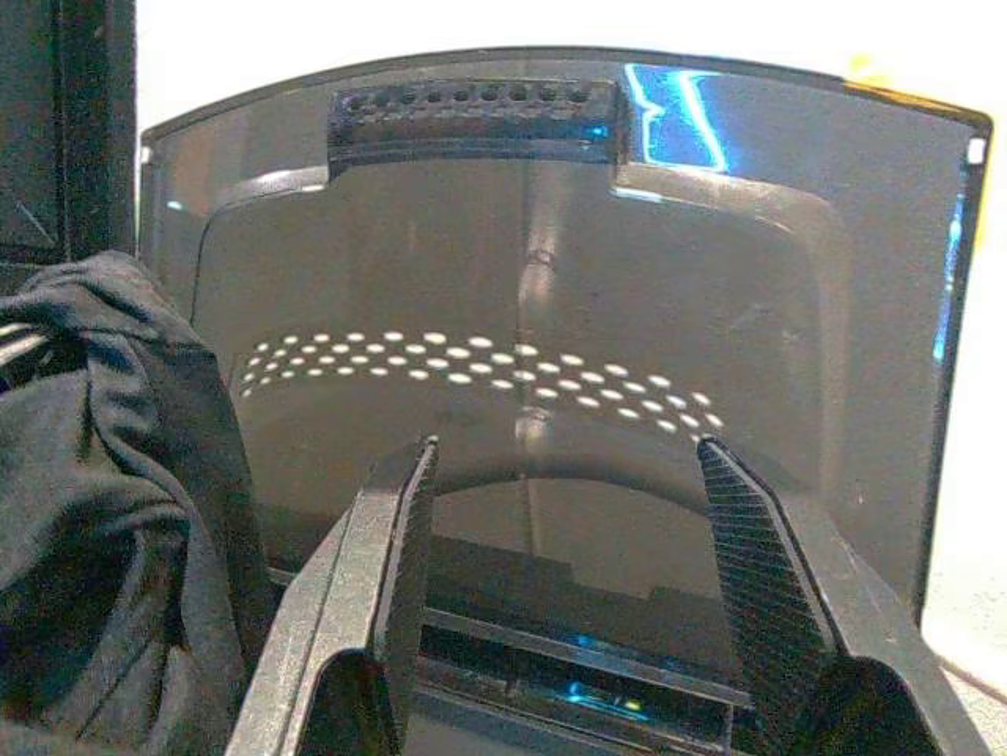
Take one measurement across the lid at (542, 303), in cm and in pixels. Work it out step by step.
True size ≈ 27.2 cm
Endpoints: (497, 624), (579, 50)
Apparent size = √((579 - 497)² + (624 - 50)²) = 580 px
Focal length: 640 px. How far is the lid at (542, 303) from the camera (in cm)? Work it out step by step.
Depth = focal length × true size / apparent size = 640 × 27.2 / 580 = 30.0 cm
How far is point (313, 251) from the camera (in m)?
0.338
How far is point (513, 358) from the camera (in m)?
0.303
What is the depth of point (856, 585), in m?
0.074
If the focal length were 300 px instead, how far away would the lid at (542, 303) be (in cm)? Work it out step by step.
Depth = focal length × true size / apparent size = 300 × 27.2 / 580 = 14.1 cm
